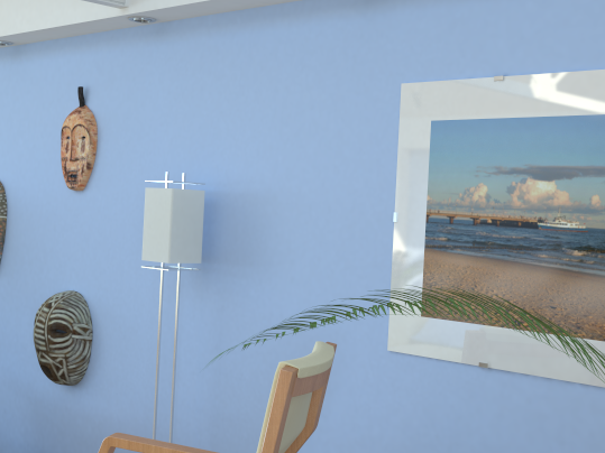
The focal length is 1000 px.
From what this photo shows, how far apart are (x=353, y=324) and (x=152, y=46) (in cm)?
167

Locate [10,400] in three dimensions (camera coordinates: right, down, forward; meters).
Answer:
(-1.54, 0.92, 5.19)

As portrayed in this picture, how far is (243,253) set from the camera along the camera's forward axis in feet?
13.2

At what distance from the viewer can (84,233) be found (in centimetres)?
478

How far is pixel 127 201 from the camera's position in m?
4.56

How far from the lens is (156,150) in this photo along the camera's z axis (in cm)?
442

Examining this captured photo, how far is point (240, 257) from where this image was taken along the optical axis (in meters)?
4.04

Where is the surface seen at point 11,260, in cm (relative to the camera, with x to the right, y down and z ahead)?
(-155, 18, 522)

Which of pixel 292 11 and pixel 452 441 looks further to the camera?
pixel 292 11

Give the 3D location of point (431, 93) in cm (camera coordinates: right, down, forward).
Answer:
(44, -45, 342)

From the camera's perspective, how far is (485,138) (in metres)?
3.27

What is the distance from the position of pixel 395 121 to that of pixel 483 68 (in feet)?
1.25

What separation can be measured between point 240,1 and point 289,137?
1.89 feet

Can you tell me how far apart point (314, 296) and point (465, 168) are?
2.63ft

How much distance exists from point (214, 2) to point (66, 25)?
98 centimetres

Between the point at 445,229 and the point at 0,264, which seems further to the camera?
the point at 0,264

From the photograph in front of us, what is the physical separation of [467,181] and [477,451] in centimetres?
88

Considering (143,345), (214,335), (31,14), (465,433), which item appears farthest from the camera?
(31,14)

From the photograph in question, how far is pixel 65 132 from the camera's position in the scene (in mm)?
4832

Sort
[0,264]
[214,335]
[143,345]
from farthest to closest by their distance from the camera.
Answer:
[0,264]
[143,345]
[214,335]

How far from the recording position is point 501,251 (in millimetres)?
3225

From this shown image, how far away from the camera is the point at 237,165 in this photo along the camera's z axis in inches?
160

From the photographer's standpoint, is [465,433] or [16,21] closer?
[465,433]
